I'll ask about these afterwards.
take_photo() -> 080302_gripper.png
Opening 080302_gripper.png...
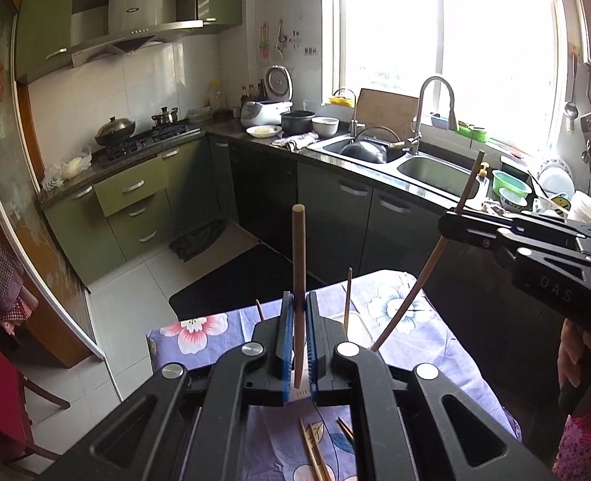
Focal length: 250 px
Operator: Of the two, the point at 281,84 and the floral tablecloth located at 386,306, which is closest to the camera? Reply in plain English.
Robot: the floral tablecloth located at 386,306
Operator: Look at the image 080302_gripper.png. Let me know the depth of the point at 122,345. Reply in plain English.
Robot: Its depth is about 1.16 meters.
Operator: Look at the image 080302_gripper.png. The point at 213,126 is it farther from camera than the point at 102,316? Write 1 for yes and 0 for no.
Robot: 1
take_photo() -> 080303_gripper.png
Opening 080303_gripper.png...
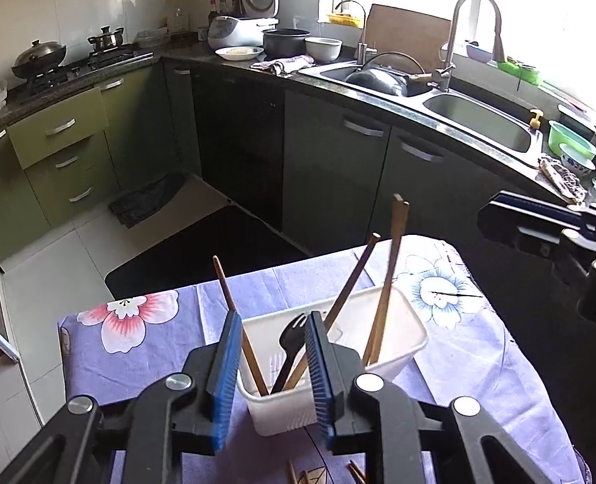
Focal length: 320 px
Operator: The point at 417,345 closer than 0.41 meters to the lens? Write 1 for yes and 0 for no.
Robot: 1
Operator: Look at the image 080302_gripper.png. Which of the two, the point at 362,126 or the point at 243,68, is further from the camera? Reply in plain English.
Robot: It would be the point at 243,68.
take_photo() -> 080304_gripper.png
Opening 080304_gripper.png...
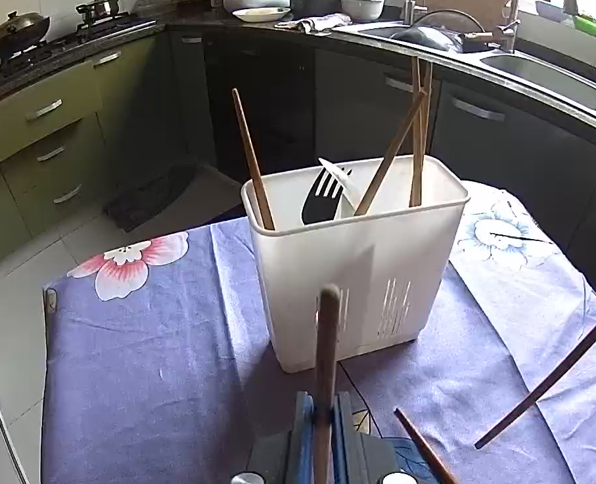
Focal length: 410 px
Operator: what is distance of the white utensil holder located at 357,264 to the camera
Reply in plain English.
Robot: 0.26 meters, roughly.
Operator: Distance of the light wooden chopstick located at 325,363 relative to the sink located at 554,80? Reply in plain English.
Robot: I'd say 1.26 meters.
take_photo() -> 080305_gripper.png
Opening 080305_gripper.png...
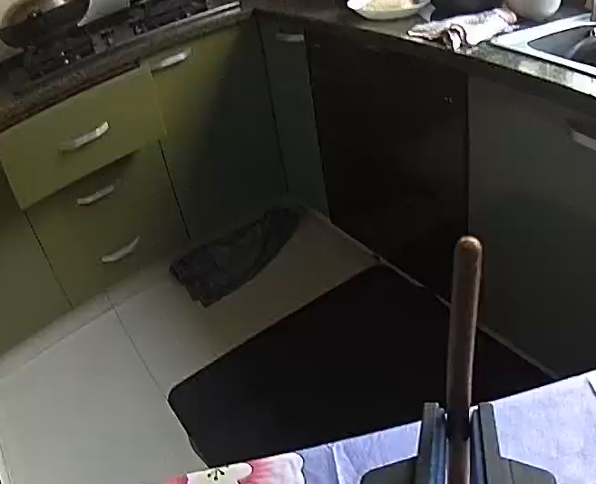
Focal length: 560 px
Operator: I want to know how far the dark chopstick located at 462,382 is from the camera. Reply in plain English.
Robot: Close to 0.11 meters.
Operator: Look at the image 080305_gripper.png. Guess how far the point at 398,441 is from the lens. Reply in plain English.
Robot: Close to 0.46 meters.
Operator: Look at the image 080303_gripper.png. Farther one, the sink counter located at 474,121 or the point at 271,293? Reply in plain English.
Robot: The sink counter located at 474,121 is deeper.
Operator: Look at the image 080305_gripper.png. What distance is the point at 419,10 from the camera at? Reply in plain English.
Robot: The point at 419,10 sits about 1.26 meters away.
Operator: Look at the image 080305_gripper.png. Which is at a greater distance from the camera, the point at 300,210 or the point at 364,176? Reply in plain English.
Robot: The farther one is the point at 300,210.
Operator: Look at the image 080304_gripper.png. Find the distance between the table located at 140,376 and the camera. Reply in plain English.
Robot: Roughly 0.34 meters from the viewpoint.
